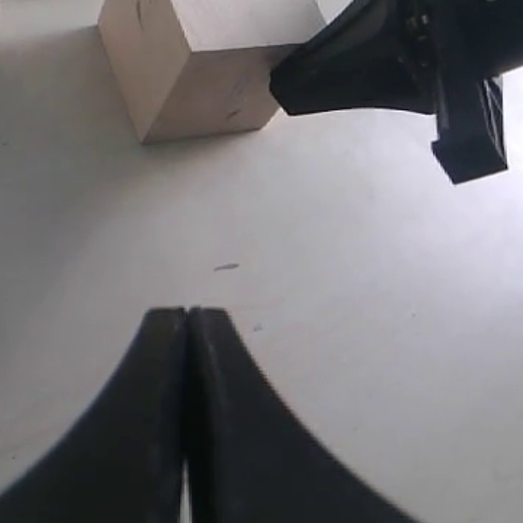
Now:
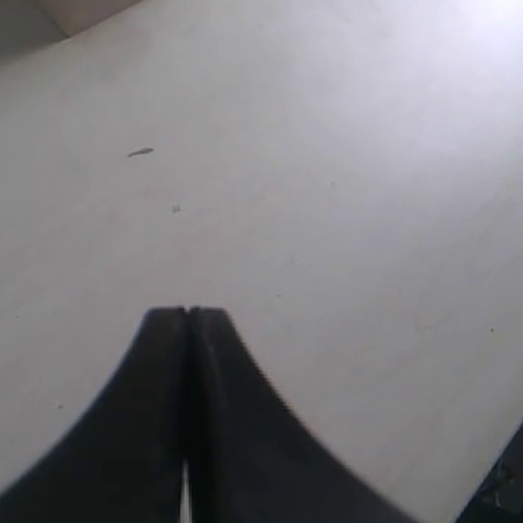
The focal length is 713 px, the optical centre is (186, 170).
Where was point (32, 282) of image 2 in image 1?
hidden
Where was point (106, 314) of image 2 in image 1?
hidden
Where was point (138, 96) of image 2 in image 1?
[228, 212]
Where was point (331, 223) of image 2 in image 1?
[410, 356]
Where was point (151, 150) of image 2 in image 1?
[237, 266]
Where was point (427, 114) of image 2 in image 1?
[509, 253]
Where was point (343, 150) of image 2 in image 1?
[423, 282]
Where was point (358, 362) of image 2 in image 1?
[432, 507]
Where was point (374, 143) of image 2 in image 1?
[454, 277]
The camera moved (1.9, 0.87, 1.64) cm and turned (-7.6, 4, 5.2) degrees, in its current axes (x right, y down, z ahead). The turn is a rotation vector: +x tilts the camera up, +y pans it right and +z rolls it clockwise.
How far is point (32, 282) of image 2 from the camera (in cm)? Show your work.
Match in image 1: hidden, so can't triangulate
Depth ≈ 29.5 cm
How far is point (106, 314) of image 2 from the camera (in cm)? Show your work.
Match in image 1: hidden, so can't triangulate
Depth ≈ 30.1 cm
